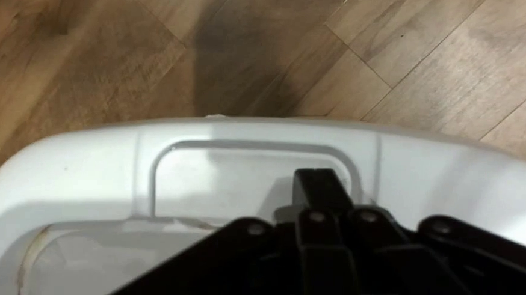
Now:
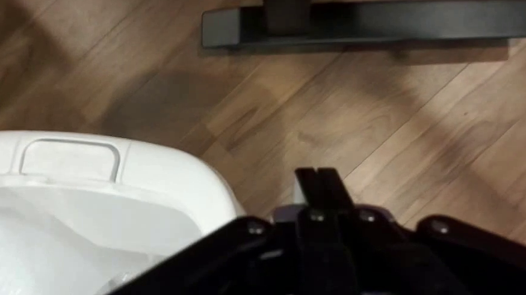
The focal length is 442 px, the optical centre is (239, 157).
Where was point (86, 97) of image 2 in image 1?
[170, 6]
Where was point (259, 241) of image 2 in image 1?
on the gripper
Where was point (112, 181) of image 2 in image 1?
hidden
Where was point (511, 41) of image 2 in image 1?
out of view
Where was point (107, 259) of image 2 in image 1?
out of view
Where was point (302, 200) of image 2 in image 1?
on the gripper
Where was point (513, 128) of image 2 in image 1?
out of view
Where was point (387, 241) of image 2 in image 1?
on the gripper
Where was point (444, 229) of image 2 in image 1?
on the gripper
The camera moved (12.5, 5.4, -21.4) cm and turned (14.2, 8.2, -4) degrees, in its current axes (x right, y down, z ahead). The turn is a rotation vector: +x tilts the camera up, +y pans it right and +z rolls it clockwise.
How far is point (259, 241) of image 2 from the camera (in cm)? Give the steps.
Same point in image 1: it moves with the camera, so can't triangulate
Depth by eye ≈ 11.5 cm
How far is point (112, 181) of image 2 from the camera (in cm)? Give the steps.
Same point in image 1: hidden, so can't triangulate
Depth by eye ≈ 37.9 cm
